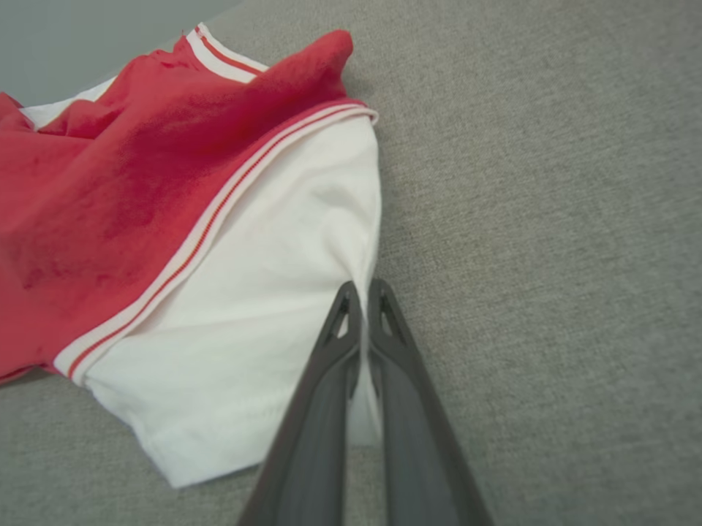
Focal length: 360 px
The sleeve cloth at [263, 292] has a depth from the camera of 12.1 centimeters.
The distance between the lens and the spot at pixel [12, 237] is 13.9 centimeters.
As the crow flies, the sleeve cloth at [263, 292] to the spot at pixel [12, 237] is 11.0 centimeters.
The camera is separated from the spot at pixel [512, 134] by 13.2 centimeters.
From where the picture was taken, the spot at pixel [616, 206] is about 11.0 centimeters away.
